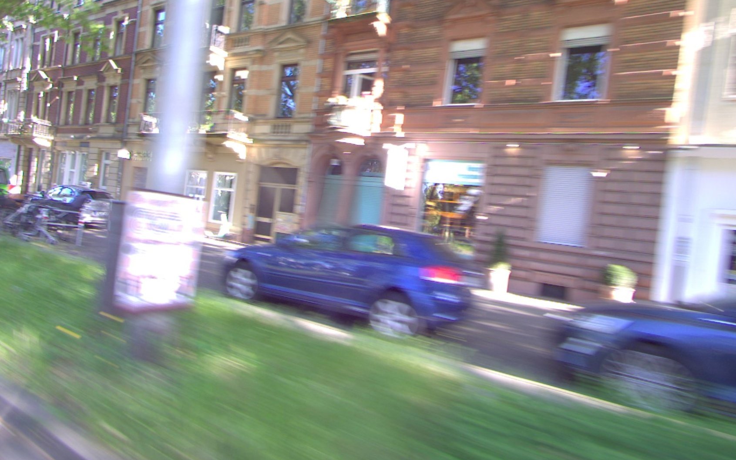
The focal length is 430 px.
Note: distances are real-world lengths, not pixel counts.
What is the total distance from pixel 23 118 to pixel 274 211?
2348 centimetres

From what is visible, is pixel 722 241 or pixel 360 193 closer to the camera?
pixel 722 241

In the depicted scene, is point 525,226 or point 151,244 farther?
point 525,226

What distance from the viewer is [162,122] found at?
11.3 ft

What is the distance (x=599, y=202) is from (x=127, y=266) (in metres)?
11.5

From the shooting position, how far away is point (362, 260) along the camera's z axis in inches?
218

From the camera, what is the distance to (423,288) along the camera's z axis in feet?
16.9

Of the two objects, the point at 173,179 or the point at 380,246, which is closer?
the point at 173,179

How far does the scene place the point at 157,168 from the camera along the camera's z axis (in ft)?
11.2

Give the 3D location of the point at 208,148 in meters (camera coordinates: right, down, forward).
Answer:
(-6.98, -3.43, 18.79)

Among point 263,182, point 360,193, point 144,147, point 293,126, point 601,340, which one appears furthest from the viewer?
point 144,147

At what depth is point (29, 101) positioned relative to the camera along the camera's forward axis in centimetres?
2874

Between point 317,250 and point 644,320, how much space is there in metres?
3.84

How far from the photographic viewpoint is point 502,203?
1269 centimetres

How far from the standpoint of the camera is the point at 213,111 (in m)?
17.6

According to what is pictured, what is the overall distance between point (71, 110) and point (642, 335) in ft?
107

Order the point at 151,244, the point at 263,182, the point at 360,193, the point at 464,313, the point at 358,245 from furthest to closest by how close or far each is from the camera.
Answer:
1. the point at 263,182
2. the point at 360,193
3. the point at 358,245
4. the point at 464,313
5. the point at 151,244

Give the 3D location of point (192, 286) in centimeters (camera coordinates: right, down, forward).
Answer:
(-308, 95, 749)

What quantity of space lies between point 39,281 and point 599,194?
39.6 feet

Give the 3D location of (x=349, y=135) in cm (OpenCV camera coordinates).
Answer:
(-65, -309, 1471)

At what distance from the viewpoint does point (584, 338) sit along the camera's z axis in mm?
4212

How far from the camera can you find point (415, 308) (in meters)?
5.14

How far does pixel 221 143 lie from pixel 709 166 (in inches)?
665
